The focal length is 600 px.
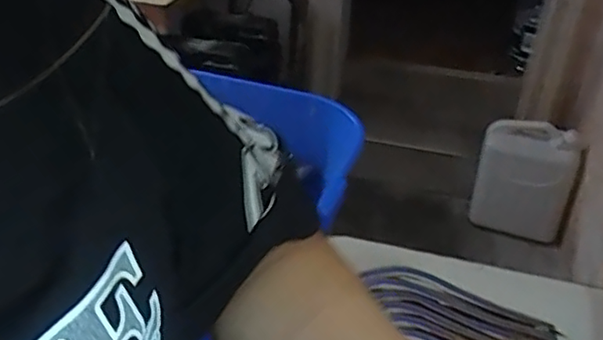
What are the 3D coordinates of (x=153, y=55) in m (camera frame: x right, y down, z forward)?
(-0.071, -0.055, 0.289)

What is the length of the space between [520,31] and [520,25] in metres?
0.026

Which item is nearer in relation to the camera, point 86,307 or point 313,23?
point 86,307

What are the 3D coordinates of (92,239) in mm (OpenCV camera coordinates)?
(-77, 26, 221)

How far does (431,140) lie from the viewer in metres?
2.218

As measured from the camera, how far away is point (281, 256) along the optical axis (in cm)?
35.3

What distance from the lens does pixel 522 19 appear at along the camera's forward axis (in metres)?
2.047

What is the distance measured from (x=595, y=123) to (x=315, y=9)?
89.0 cm

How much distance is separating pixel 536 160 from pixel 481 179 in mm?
179

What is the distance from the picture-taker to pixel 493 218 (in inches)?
72.08

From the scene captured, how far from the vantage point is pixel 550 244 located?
5.699 ft

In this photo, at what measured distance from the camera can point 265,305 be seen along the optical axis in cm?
33.6

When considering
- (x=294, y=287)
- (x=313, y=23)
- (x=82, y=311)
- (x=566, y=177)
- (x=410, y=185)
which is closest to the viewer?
(x=82, y=311)

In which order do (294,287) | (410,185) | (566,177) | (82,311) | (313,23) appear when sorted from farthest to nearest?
(410,185), (313,23), (566,177), (294,287), (82,311)

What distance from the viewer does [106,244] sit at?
225 millimetres

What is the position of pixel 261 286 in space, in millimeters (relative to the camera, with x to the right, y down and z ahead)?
(-23, 67, 346)

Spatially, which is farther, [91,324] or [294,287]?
[294,287]

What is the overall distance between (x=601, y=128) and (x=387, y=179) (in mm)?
869

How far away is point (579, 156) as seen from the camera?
1.629 metres

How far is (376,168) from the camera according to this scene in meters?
2.304

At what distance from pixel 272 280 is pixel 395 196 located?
1.887 metres

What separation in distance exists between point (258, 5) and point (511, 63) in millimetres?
888

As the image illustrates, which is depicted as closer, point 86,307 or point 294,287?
point 86,307
